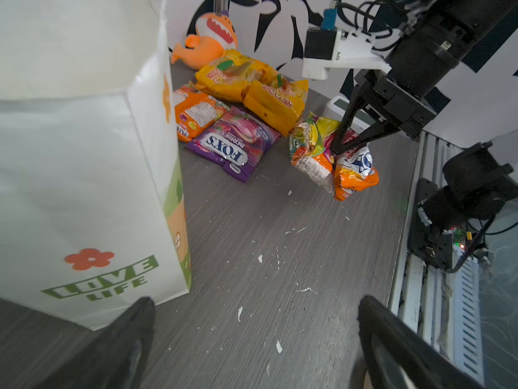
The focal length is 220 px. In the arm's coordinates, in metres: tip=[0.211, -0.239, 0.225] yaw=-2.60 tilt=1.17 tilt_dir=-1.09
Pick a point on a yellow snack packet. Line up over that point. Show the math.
Yellow snack packet: pixel (277, 100)
Where the gripper would land: (226, 356)
Offset right in the image ~ 0.080 m
Offset up in the image ~ 0.414 m
Image right, in the arm's axes = (cos(yaw), sin(yaw)) = (cos(-2.60), sin(-2.60)) = (-0.857, -0.516)
Image up, in the arm's axes = (-sin(yaw), cos(yaw)) = (0.516, -0.857)
Move = offset right * image right + offset up * image up = 0.080 * (-0.857, -0.516) + 0.414 * (0.516, -0.857) = (0.145, -0.396) m
New position = tip + move = (0.211, -0.239) + (0.145, -0.396) = (0.356, -0.635) m
Distance to move = sqrt(0.145**2 + (-0.396)**2) = 0.422 m
Lined up to begin with (within 0.02 m)? 0.422 >= 0.02, so no
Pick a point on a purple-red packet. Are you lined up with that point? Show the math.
Purple-red packet: pixel (234, 143)
Where the gripper would land: (226, 356)
Offset right in the image ~ -0.007 m (as if seen from straight overhead; perspective puts the point's pixel right of the landing spot)
Offset up in the image ~ 0.312 m
Image right, in the arm's axes = (cos(yaw), sin(yaw)) = (cos(-2.60), sin(-2.60)) = (-0.857, -0.516)
Image up, in the arm's axes = (-sin(yaw), cos(yaw)) = (0.516, -0.857)
Move = offset right * image right + offset up * image up = -0.007 * (-0.857, -0.516) + 0.312 * (0.516, -0.857) = (0.167, -0.264) m
New position = tip + move = (0.211, -0.239) + (0.167, -0.264) = (0.378, -0.503) m
Distance to move = sqrt(0.167**2 + (-0.264)**2) = 0.312 m
Lined up (within 0.02 m)? 0.312 >= 0.02, so no
